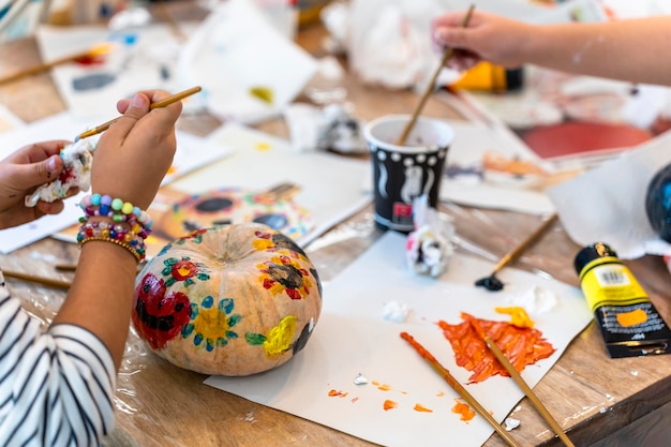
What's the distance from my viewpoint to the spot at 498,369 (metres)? Somewhere near 0.902 meters.
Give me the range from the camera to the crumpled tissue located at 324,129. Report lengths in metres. About 1.249 meters from the camera.
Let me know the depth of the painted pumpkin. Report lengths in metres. Close to 0.858 meters.
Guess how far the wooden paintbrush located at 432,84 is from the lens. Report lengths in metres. I'd say 1.116 meters.
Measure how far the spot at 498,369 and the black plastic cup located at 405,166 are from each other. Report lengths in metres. I get 0.239 meters.
